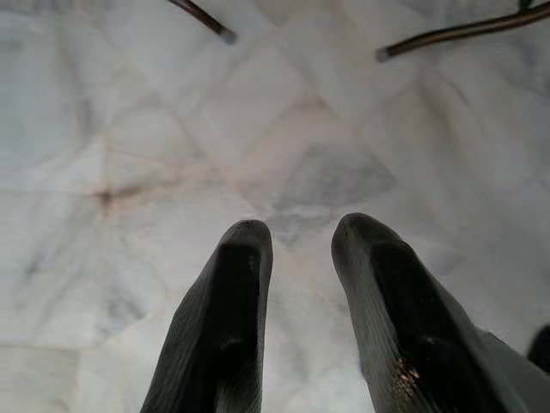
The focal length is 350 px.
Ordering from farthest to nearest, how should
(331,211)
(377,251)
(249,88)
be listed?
(249,88) > (331,211) > (377,251)

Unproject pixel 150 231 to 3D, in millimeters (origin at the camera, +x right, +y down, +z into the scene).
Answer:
(-263, 52, 725)

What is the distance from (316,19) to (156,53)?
14.93 inches

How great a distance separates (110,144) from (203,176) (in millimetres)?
243

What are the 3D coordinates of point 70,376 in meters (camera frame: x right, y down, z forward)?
(-0.418, 0.341, 0.703)

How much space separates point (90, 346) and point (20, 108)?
0.58 meters

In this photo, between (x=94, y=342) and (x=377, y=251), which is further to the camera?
(x=94, y=342)

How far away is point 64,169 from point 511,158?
1.01 meters

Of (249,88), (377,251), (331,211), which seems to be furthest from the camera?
(249,88)

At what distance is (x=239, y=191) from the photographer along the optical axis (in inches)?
27.96

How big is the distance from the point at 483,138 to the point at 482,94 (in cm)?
10.1

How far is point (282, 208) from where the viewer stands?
68.5 centimetres

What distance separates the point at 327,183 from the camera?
0.69 m

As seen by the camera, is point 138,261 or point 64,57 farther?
point 64,57

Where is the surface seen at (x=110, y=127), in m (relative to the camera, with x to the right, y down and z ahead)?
(-0.384, -0.180, 0.801)

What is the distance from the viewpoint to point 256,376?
0.212ft

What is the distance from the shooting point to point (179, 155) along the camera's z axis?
763 millimetres

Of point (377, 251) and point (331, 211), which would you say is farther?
point (331, 211)

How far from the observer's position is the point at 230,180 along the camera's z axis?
2.368 feet

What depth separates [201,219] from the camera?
709 millimetres

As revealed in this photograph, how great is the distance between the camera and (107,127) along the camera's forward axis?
80.1cm

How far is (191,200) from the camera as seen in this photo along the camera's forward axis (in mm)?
726

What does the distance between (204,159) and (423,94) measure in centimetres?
50.6
